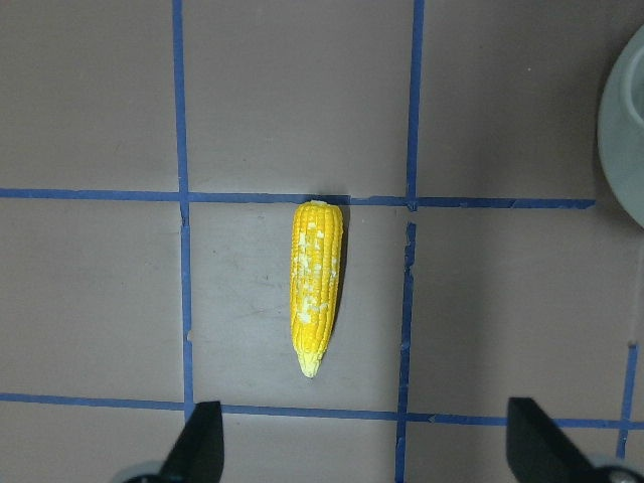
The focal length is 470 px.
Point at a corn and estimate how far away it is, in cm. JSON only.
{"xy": [316, 246], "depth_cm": 44.5}
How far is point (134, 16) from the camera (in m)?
0.469
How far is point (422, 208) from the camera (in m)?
0.483
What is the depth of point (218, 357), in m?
0.523
